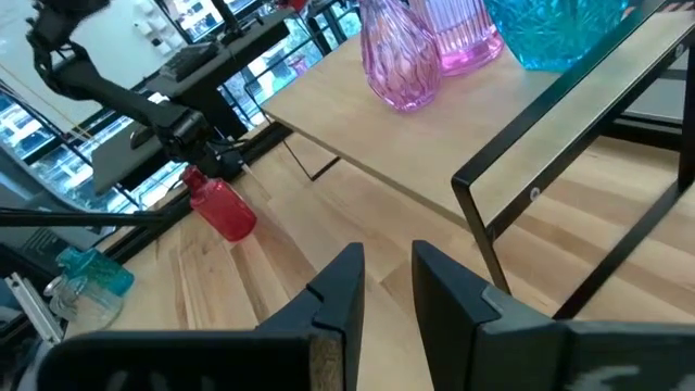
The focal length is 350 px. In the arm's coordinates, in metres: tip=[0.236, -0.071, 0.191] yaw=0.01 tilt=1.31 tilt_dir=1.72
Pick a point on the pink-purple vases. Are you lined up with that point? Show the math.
Pink-purple vases: pixel (418, 43)
Where the gripper would land if lowered straight down: below the picture
Error right in the picture ≈ 0.038 m
Error up in the picture ≈ 0.195 m
Picture right, in the arm's axes = (cos(yaw), sin(yaw)) = (cos(0.01), sin(0.01)) = (1.000, 0.010)
Picture up, in the arm's axes = (-sin(yaw), cos(yaw)) = (-0.010, 1.000)
Move = error right * picture right + error up * picture up = 0.038 * (1.000, 0.010) + 0.195 * (-0.010, 1.000) = (0.036, 0.195) m
Goal = tip + move = (0.236, -0.071) + (0.036, 0.195) = (0.272, 0.124) m
Length of the move = sqrt(0.036^2 + 0.195^2) = 0.198 m
Lined up (within 0.02 m)? 0.198 >= 0.02, so no
